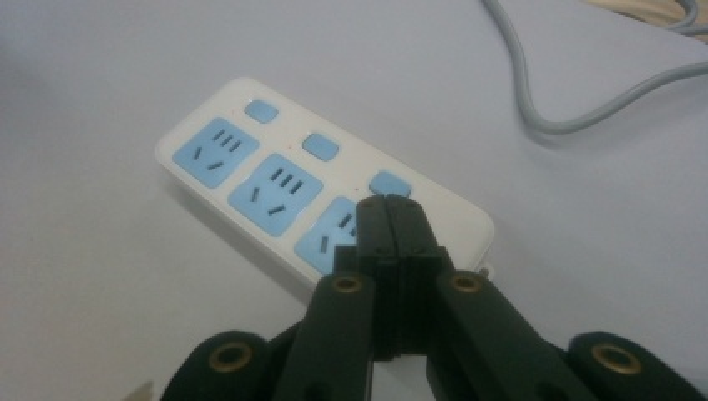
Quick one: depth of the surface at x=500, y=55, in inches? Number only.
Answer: 9.7
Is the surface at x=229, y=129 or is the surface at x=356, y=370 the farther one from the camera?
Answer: surface at x=229, y=129
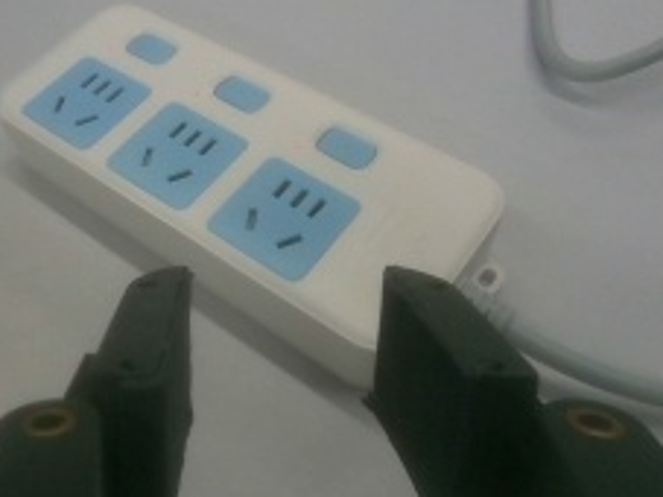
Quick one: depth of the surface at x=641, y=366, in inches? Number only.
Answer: 8.0
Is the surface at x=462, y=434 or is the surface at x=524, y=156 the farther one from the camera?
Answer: surface at x=524, y=156
